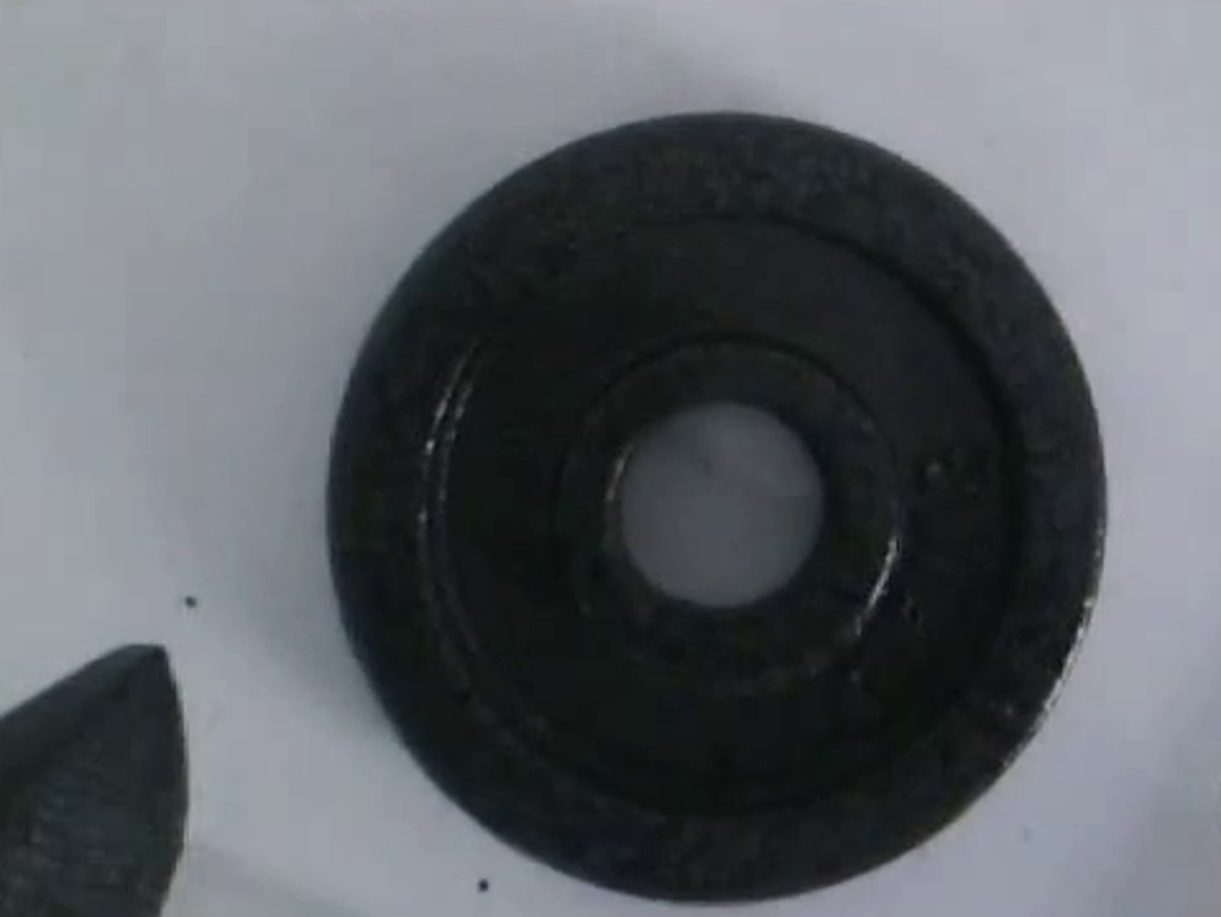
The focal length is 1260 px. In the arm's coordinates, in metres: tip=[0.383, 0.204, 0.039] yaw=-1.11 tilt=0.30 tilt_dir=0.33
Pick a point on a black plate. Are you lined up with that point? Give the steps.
Black plate: at (716, 501)
Where the gripper would land: (713, 647)
Error right in the picture ≈ 0.000 m
Error up in the picture ≈ 0.017 m
Picture right, in the arm's axes = (cos(yaw), sin(yaw)) = (cos(-1.11), sin(-1.11)) = (0.445, -0.896)
Picture up, in the arm's axes = (-sin(yaw), cos(yaw)) = (0.896, 0.445)
Move = error right × picture right + error up × picture up = 0.000 × (0.445, -0.896) + 0.017 × (0.896, 0.445) = (0.015, 0.008) m
Target = tip + move = (0.383, 0.204) + (0.015, 0.008) = (0.398, 0.212) m
Distance to move = √(0.015² + 0.008²) = 0.017 m
Lined up (within 0.02 m)? 0.017 < 0.02, so yes
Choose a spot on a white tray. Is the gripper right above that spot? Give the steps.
White tray: at (228, 72)
Where the gripper would land: (713, 647)
Error right in the picture ≈ -0.061 m
Error up in the picture ≈ 0.069 m
Picture right, in the arm's axes = (cos(yaw), sin(yaw)) = (cos(-1.11), sin(-1.11)) = (0.445, -0.896)
Picture up, in the arm's axes = (-sin(yaw), cos(yaw)) = (0.896, 0.445)
Move = error right × picture right + error up × picture up = -0.061 × (0.445, -0.896) + 0.069 × (0.896, 0.445) = (0.035, 0.085) m
Target = tip + move = (0.383, 0.204) + (0.035, 0.085) = (0.418, 0.289) m
Distance to move = √(0.035² + 0.085²) = 0.092 m
Lined up (within 0.02 m)? 0.092 ≥ 0.02, so no
